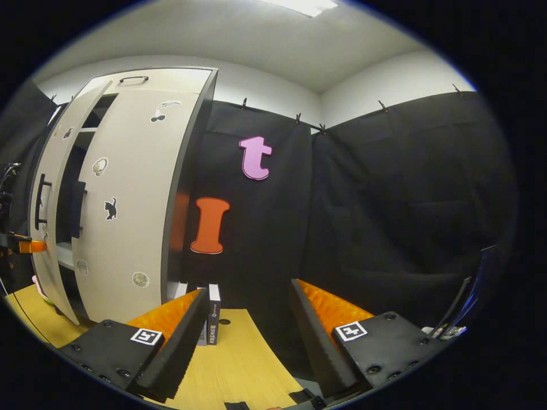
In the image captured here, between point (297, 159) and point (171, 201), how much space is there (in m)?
0.919

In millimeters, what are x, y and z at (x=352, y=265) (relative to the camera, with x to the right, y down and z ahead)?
(429, 347, 846)

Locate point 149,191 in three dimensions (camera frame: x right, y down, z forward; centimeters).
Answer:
(-28.4, -3.8, 34.9)

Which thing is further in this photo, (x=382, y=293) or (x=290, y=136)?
(x=290, y=136)

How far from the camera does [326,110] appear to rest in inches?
72.60

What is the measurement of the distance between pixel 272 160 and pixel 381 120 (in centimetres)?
74.2

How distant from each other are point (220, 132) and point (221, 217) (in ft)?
1.885

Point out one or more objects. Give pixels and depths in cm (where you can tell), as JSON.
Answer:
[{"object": "small dark box", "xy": [213, 316], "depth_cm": 51.2}, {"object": "wooden counter", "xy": [232, 364]}, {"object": "cabinet", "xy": [129, 193], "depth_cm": 31.8}]

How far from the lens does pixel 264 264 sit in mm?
1002

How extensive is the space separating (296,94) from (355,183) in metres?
1.627

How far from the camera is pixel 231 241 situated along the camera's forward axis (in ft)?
3.099

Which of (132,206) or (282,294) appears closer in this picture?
(132,206)

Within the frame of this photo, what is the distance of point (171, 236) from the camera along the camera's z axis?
0.397 meters

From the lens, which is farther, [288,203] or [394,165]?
[288,203]

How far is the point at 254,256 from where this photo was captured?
3.238ft

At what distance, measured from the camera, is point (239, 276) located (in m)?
0.945

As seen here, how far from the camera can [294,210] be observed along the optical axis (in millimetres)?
1092

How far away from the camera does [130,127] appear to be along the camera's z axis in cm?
31.5
